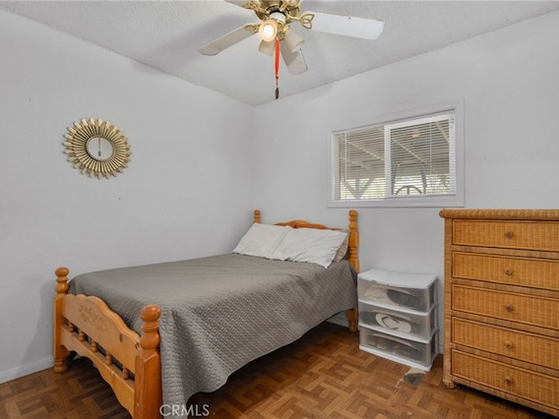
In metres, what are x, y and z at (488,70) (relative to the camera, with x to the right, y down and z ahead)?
(1.46, -0.97, 2.35)

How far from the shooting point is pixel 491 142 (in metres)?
2.33

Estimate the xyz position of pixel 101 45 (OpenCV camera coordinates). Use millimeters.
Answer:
(-1342, -1238, 2561)

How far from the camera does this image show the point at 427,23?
2.26m

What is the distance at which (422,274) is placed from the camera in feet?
8.45

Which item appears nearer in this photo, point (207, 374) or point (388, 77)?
point (207, 374)

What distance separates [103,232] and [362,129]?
2.31m

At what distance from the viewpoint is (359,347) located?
260 cm

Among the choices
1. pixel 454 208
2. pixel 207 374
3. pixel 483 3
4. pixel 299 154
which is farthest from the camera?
pixel 299 154

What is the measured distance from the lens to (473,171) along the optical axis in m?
2.40

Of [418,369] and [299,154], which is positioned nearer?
[418,369]

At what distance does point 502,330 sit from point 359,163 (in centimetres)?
171

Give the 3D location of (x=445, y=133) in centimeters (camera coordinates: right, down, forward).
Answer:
(128, -59, 260)

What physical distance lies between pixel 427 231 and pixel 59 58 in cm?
295

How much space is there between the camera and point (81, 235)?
2.47m

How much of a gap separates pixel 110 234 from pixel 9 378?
1080mm

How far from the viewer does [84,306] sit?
1963mm

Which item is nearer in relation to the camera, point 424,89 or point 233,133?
point 424,89

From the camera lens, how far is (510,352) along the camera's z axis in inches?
73.1

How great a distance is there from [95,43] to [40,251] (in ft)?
5.12

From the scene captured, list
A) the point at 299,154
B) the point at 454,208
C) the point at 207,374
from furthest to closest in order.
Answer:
the point at 299,154
the point at 454,208
the point at 207,374

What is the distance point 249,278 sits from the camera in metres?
2.22

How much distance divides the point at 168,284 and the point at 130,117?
1.49 metres
